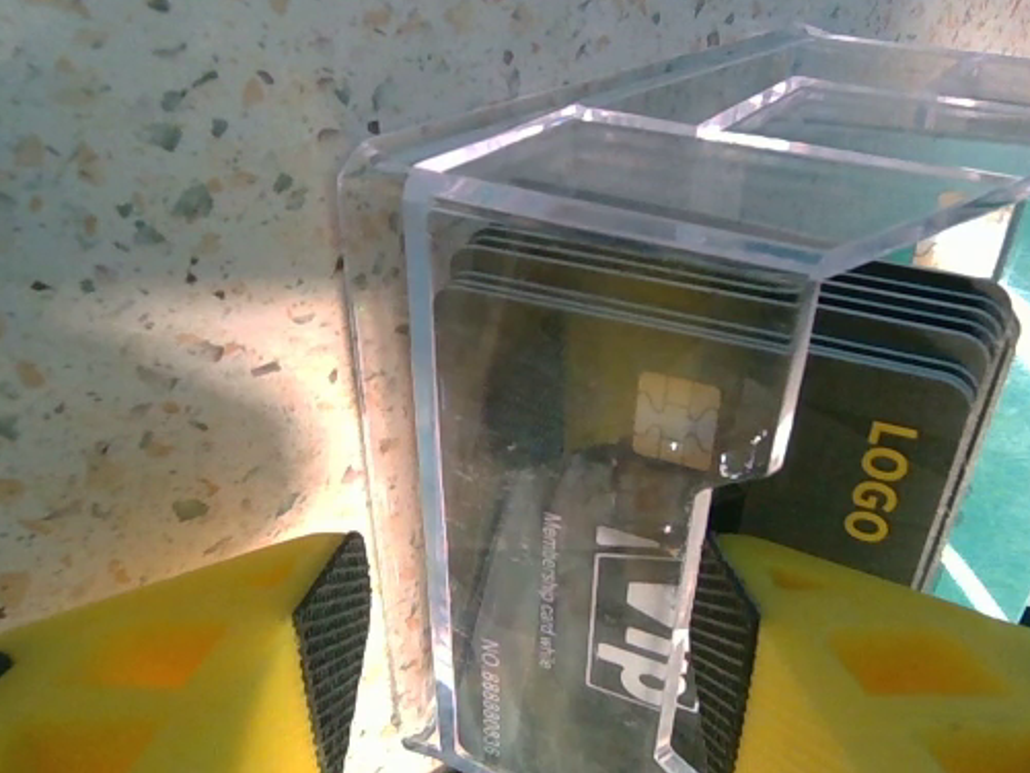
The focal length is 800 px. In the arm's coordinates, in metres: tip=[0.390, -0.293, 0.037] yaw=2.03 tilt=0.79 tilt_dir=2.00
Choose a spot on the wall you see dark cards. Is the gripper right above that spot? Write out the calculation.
Wall you see dark cards: at (885, 447)
Where the gripper would land: (524, 574)
Error right in the image ≈ 0.017 m
Error up in the image ≈ 0.027 m
Image right, in the arm's axes = (cos(yaw), sin(yaw)) = (cos(2.03), sin(2.03)) = (-0.443, 0.896)
Image up, in the arm's axes = (-sin(yaw), cos(yaw)) = (-0.896, -0.443)
Move = error right · image right + error up · image up = 0.017 · (-0.443, 0.896) + 0.027 · (-0.896, -0.443) = (-0.032, 0.003) m
New position = tip + move = (0.390, -0.293) + (-0.032, 0.003) = (0.358, -0.290) m
Distance to move = √((-0.032)² + 0.003²) = 0.032 m
Lined up (within 0.02 m)? 0.032 ≥ 0.02, so no
